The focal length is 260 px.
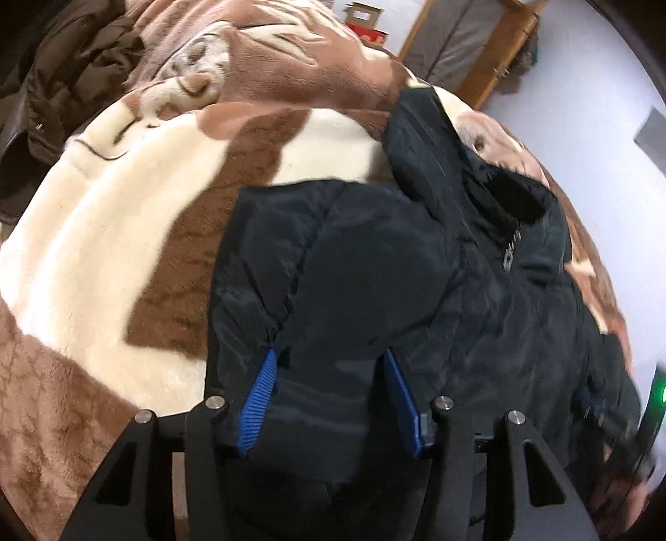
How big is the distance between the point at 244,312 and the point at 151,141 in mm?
224

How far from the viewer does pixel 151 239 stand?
16.0 centimetres

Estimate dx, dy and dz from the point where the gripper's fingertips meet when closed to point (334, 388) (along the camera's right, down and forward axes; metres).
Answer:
(0.003, 0.014, -0.016)

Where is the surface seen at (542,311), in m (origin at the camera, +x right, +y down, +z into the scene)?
(0.235, 0.028, 0.208)

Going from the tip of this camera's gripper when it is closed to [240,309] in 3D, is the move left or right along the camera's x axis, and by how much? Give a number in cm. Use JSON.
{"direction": "left", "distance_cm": 4.2}

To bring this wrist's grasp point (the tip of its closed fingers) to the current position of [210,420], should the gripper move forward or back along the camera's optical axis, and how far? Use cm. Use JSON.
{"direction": "back", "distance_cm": 6.6}

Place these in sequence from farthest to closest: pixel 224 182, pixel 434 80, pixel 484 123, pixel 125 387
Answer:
pixel 434 80
pixel 484 123
pixel 224 182
pixel 125 387

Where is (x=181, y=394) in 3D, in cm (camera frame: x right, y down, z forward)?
(-8.6, 6.3, 12.2)

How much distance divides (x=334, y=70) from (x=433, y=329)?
391 mm

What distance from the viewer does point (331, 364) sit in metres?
0.118

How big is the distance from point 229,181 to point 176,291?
0.374 feet

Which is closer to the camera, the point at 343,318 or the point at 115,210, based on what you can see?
the point at 343,318

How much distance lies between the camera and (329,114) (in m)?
0.281

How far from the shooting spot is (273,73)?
27.2 cm

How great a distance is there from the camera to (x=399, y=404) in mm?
85

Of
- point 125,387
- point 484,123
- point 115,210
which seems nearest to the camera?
point 125,387

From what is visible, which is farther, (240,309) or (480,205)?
(480,205)

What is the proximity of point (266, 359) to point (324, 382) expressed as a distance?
3.1cm

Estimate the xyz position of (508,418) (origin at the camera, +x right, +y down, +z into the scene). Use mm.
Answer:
(59, 44, 60)

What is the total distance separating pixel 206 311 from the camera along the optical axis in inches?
5.97

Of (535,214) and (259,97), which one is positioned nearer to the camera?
(535,214)

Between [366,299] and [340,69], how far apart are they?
37.8cm

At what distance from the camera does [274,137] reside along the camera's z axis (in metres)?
0.250

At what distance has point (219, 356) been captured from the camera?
10.8 cm

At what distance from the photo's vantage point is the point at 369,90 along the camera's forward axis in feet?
1.033

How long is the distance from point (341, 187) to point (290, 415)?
14.9 cm

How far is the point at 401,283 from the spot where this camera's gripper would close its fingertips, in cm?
5.9
